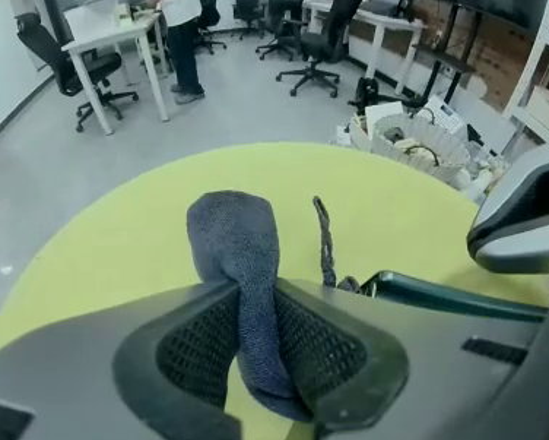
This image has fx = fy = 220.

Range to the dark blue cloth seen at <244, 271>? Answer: 0.10 meters
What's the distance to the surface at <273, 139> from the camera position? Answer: 1.49 meters
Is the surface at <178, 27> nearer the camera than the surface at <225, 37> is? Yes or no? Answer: yes
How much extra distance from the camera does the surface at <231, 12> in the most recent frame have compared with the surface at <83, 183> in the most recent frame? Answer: 2.14 meters
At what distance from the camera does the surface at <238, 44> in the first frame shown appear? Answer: 2.99 meters
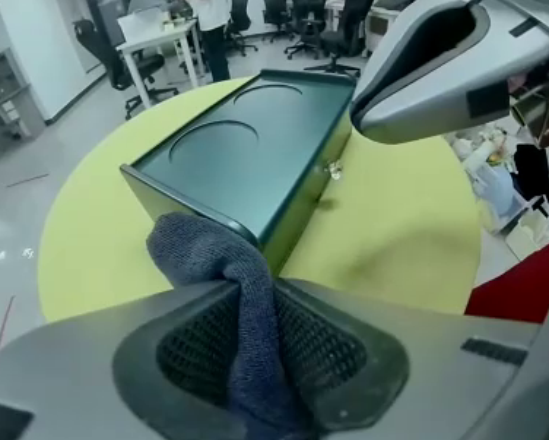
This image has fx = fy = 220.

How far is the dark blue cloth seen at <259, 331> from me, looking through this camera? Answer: 0.10 meters
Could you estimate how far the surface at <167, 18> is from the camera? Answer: 1.29 meters
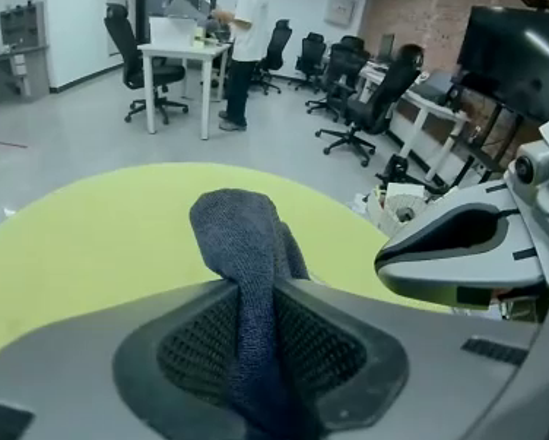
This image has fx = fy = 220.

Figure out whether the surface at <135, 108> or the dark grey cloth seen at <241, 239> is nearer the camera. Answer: the dark grey cloth seen at <241, 239>
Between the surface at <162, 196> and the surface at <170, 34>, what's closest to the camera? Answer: the surface at <162, 196>
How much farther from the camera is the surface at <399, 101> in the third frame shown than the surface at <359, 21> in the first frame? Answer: 0.62 meters
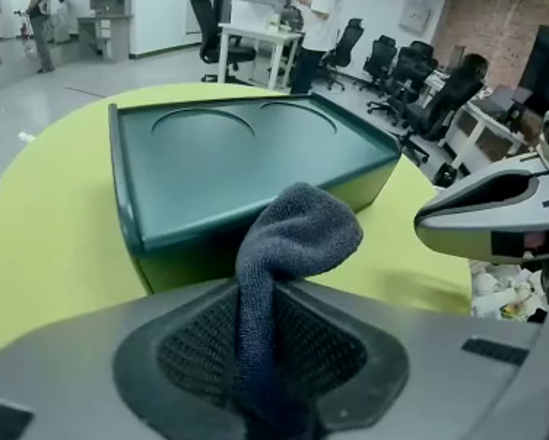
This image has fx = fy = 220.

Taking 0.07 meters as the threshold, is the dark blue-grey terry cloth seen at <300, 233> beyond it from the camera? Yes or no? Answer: yes
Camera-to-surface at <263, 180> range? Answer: 0.14 meters
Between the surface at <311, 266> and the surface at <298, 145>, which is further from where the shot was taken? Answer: the surface at <298, 145>
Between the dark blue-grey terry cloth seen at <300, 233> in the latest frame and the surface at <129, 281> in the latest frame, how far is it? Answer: 0.13 meters
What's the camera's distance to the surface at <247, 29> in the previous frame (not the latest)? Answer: 1.36 meters
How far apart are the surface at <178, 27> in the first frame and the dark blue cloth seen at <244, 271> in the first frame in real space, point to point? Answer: 1.96 meters
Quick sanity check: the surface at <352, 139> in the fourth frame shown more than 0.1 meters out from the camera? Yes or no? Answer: yes
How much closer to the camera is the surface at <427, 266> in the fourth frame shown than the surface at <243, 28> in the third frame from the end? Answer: 2.62 meters
